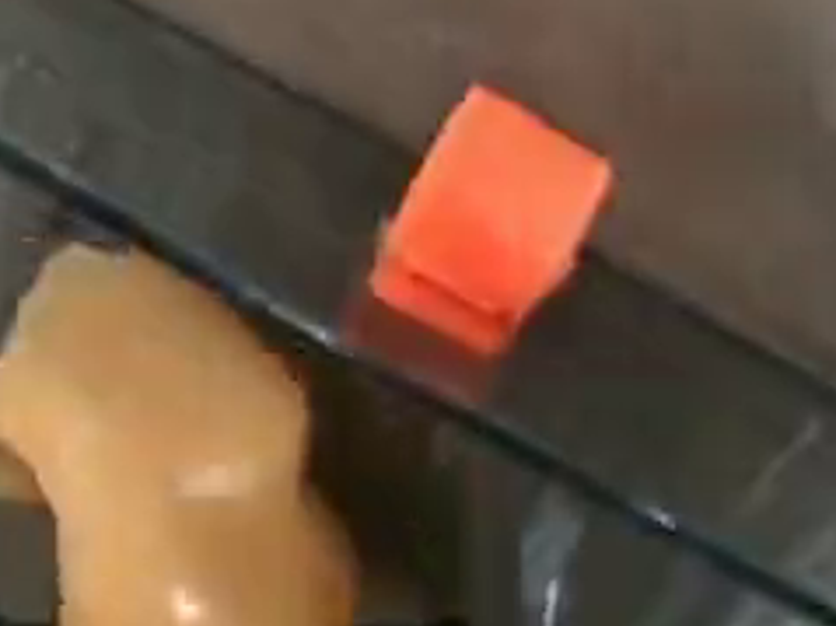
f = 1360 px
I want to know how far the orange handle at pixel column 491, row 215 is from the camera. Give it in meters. approx. 0.114 meters
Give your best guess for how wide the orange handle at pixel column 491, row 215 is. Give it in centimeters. approx. 1.6 centimeters
